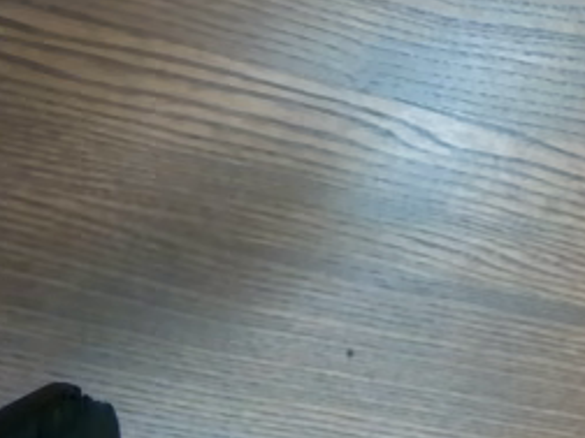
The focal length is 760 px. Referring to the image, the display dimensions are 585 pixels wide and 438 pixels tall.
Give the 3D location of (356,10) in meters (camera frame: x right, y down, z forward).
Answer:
(0.027, -0.087, 0.312)

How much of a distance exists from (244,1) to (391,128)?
0.08m

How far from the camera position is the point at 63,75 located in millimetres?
315

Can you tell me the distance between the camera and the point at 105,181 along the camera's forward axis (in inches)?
12.67

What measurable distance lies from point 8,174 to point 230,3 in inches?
4.28

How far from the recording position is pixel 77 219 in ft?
1.06

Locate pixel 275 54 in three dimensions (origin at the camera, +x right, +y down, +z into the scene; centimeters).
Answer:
(-0.6, -6.8, 31.5)

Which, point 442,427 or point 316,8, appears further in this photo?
point 442,427

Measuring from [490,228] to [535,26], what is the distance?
92mm

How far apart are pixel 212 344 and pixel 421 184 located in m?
0.11

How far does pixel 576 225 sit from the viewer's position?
328 millimetres

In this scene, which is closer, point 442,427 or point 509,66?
point 509,66

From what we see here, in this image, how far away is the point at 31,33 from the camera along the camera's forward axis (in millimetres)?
312

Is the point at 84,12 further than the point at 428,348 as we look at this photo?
No

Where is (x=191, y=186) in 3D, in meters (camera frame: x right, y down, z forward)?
(-0.039, -0.014, 0.323)

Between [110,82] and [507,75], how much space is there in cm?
16.3

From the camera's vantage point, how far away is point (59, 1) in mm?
310

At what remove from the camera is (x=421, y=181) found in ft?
1.06

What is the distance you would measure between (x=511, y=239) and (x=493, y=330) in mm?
42

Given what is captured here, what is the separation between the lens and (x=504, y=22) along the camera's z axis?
31.3cm

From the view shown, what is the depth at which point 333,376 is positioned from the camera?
33.7 centimetres
